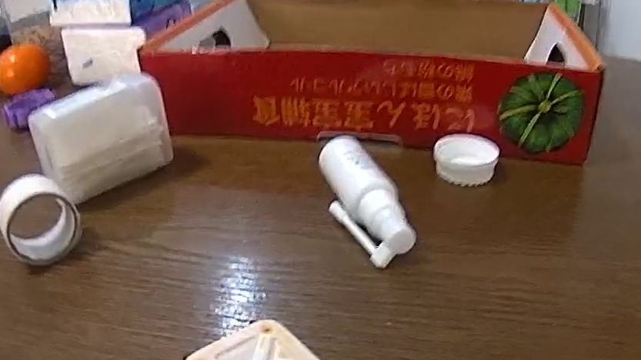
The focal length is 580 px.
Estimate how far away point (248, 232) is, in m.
0.33
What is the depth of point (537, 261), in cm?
28.4
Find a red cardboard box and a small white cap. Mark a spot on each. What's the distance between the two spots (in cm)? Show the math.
Red cardboard box: at (411, 69), depth ≈ 36.2 cm
Small white cap: at (466, 159), depth ≈ 35.0 cm
Offset across the image ≈ 6.9 cm
Depth offset = 36.2 − 35.0 = 1.2 cm
Total distance = √(offset across the image² + depth offset²) = √(6.9² + 1.2²) = 7.0 cm
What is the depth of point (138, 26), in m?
0.53
